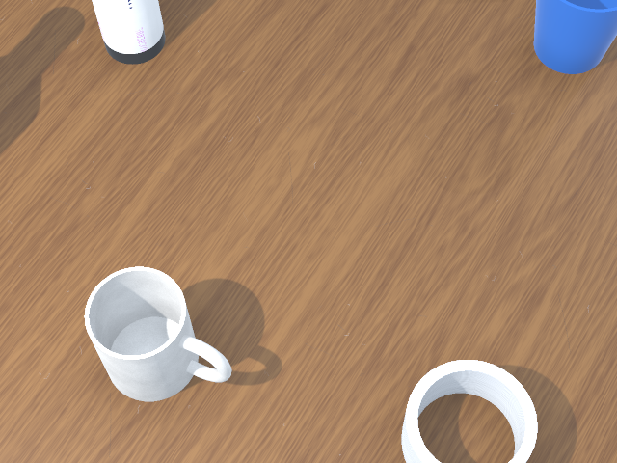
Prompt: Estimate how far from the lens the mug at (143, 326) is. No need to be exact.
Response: 846 mm

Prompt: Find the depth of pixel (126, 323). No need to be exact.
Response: 843 mm

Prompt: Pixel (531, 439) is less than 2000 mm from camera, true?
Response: yes

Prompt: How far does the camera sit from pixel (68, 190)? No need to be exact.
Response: 910 mm

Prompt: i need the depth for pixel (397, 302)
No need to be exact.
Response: 858 mm

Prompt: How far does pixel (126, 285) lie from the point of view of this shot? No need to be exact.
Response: 794 mm

